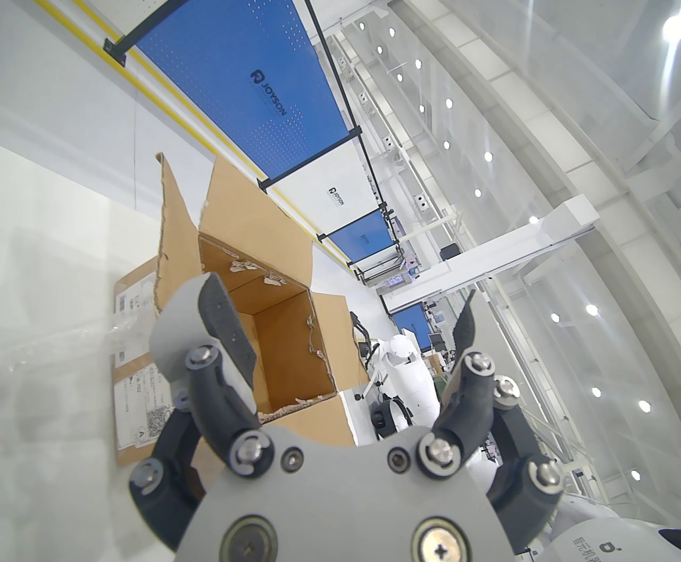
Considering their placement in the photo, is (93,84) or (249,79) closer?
(93,84)

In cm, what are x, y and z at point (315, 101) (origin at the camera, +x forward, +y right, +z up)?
(204.3, -26.0, 147.7)

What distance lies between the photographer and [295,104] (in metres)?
2.008

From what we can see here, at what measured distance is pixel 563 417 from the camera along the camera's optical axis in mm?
6458

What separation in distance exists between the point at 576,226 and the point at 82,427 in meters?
7.397

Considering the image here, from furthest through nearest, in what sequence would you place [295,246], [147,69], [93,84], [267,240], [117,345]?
[147,69] > [93,84] > [295,246] > [267,240] > [117,345]

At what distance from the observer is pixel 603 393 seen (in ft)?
19.592

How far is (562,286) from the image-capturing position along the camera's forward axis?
21.647 ft

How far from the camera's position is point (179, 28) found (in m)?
1.380

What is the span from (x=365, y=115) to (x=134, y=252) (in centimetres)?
887.7

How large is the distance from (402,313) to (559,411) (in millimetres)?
5000

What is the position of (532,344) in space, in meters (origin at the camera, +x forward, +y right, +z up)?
(7.016, 5.261, -1.804)

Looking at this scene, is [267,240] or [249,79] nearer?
[267,240]

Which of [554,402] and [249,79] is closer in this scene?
[249,79]

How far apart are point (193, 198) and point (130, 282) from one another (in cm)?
148.4

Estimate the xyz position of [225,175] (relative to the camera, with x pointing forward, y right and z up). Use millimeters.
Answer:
(365, -177, 154)

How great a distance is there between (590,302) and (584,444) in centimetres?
381.3

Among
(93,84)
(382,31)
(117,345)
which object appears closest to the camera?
(117,345)

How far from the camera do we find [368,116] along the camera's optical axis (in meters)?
7.632

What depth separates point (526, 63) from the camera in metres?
5.920

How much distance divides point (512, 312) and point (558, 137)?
4667 millimetres

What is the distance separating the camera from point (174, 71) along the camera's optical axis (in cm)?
156.2

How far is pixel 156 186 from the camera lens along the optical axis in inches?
51.36
